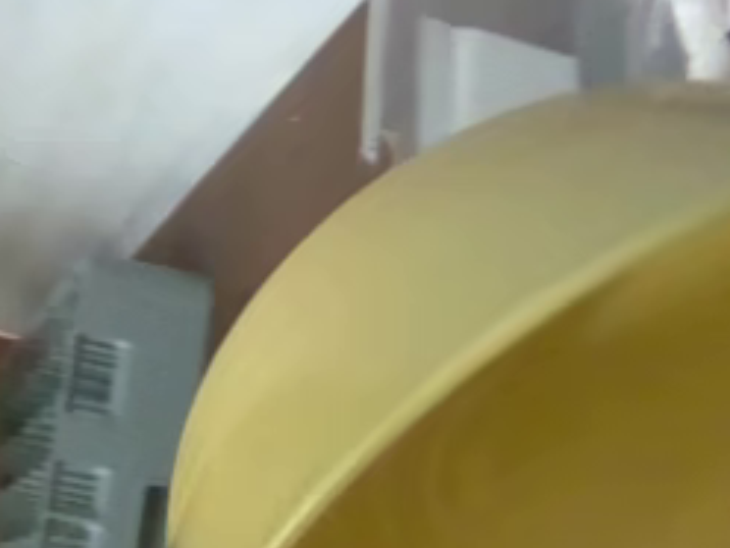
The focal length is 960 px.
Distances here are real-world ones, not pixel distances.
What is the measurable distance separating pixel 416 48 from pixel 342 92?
0.981 feet

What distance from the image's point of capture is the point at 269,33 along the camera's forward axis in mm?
657

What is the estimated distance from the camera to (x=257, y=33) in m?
0.657

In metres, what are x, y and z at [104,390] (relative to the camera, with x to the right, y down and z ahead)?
(-0.190, 0.086, 0.681)

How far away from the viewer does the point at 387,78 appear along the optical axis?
316 millimetres

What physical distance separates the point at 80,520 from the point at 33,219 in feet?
1.291

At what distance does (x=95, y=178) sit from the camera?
853 mm

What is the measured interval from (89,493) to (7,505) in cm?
29.9

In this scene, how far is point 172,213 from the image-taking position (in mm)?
913

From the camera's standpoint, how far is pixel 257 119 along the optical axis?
0.752 m

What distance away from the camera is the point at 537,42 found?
0.351 metres

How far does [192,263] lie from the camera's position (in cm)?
81.3

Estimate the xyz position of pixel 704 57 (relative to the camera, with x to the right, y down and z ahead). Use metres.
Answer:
(0.089, -0.059, 0.283)

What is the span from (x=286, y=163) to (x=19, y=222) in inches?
16.04

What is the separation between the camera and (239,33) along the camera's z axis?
65.7cm

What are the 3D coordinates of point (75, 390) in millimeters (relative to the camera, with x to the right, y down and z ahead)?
(-210, 85, 671)
